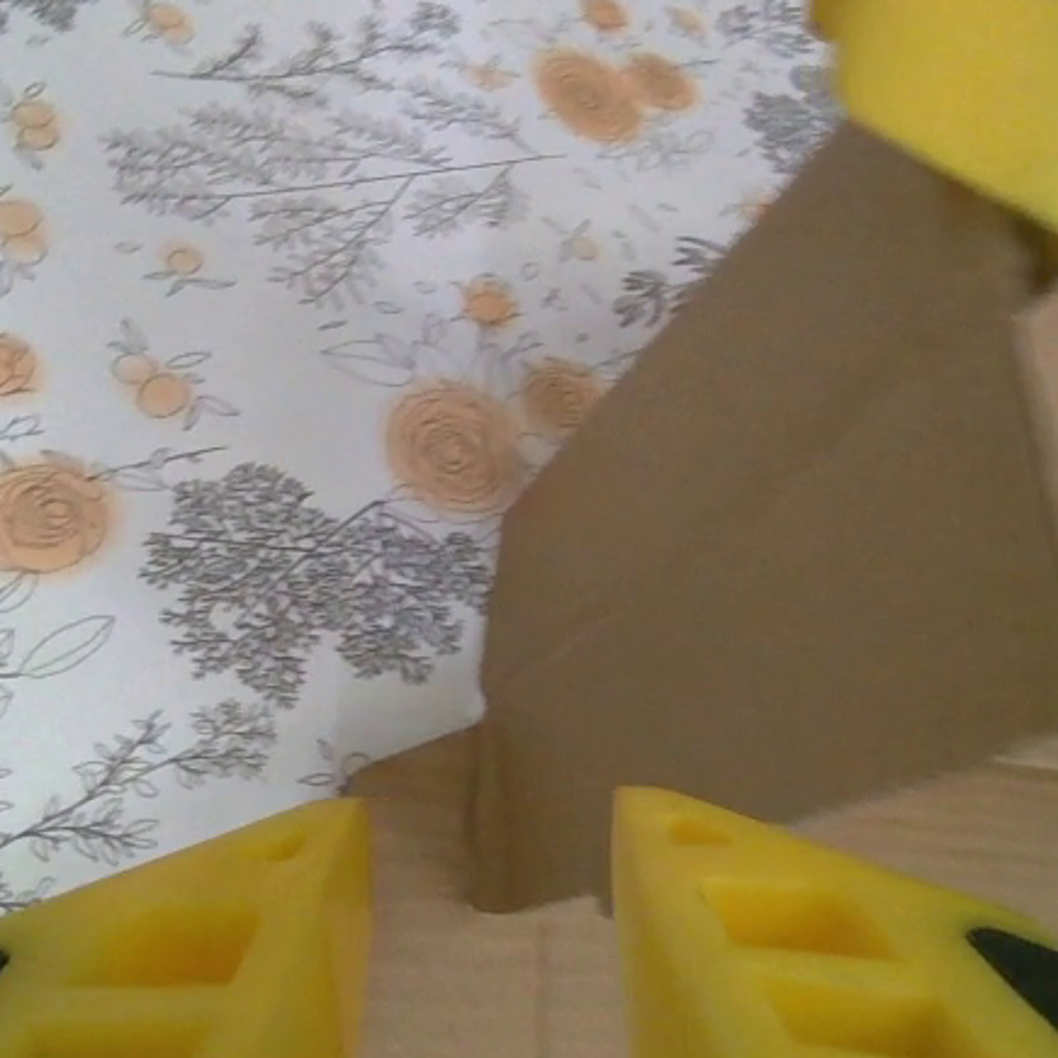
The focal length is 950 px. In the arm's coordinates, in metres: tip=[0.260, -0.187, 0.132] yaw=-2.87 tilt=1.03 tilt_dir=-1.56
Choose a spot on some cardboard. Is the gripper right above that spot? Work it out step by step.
Cardboard: pixel (781, 604)
Going straight down, the gripper lands at: (255, 939)
Gap right in the image ≈ 0.047 m
Gap up in the image ≈ 0.034 m
Image right, in the arm's axes = (cos(yaw), sin(yaw)) = (cos(-2.87), sin(-2.87)) = (-0.963, -0.268)
Image up, in the arm's axes = (-sin(yaw), cos(yaw)) = (0.268, -0.963)
Move = gap right · image right + gap up · image up = 0.047 · (-0.963, -0.268) + 0.034 · (0.268, -0.963) = (-0.036, -0.045) m
Goal = tip + move = (0.260, -0.187) + (-0.036, -0.045) = (0.224, -0.232) m
Distance to move = √((-0.036)² + (-0.045)²) = 0.058 m
Lined up (within 0.02 m)? 0.058 ≥ 0.02, so no
